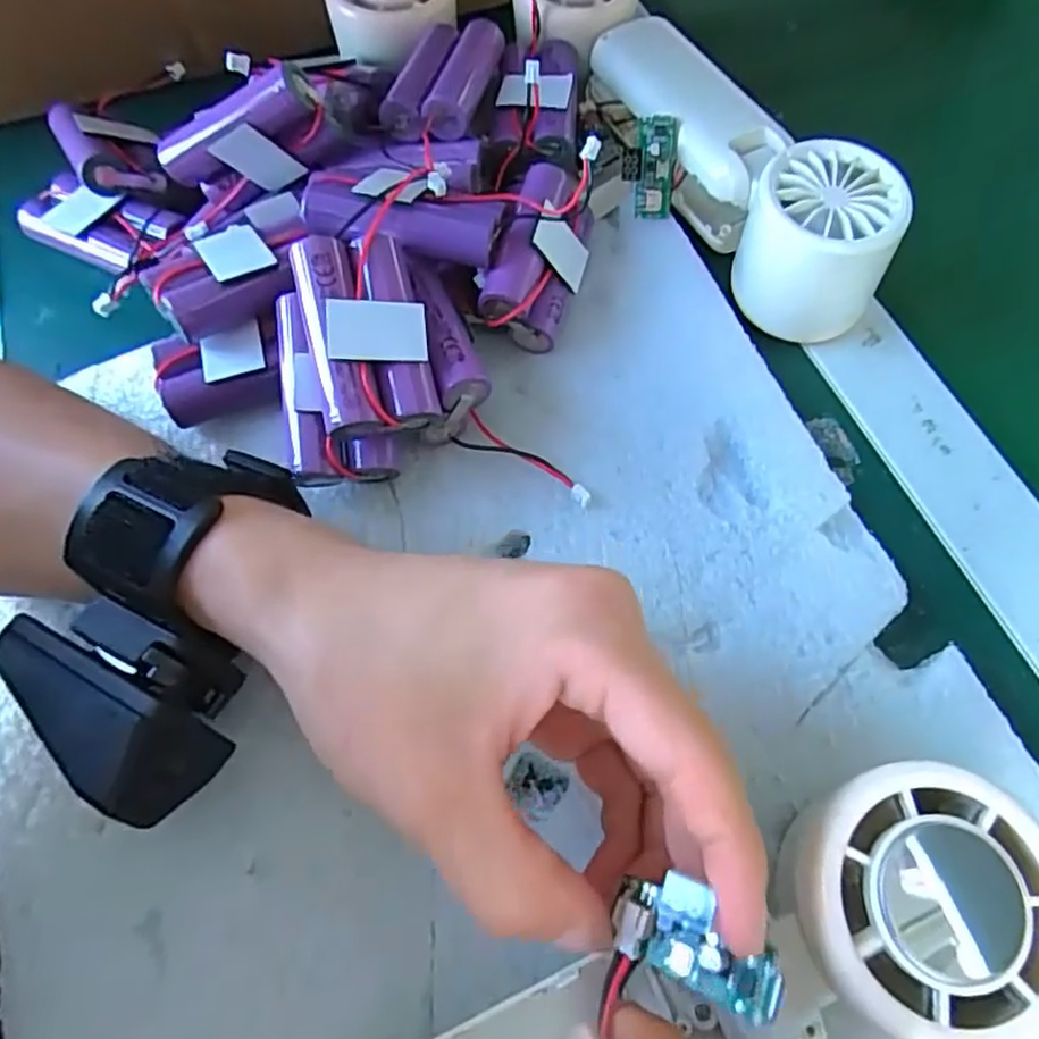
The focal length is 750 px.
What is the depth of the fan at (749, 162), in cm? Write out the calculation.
Edges: (591, 53), (899, 247)
True span ≈ 15.0 cm
Apparent span = sqrt((899 - 591)^2 + (247 - 53)^2) = 364 px
Depth = focal length * true span / apparent span = 750 * 15.0 / 364 = 30.9 cm
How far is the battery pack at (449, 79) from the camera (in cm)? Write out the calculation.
Edges: (479, 18), (413, 140)
True span ≈ 5.7 cm
Apparent span = sqrt((479 - 413)^2 + (140 - 18)^2) = 139 px
Depth = focal length * true span / apparent span = 750 * 5.7 / 139 = 30.8 cm
